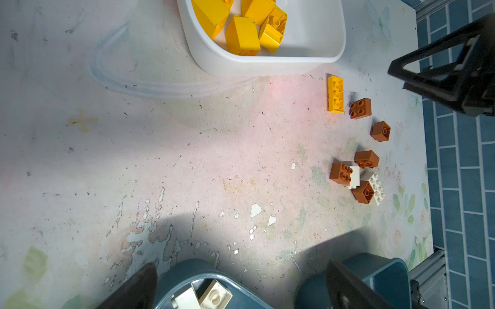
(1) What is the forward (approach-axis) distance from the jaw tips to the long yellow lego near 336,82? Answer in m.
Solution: Estimated 0.314 meters.
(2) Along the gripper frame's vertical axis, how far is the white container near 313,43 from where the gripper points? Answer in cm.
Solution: It's 13.6 centimeters up.
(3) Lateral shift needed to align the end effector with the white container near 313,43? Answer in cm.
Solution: 13.3 centimeters right, more or less.
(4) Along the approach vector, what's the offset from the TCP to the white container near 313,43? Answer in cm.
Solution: That'd be 30.5 centimeters.
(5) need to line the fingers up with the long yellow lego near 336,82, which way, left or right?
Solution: Going by the photo, right.
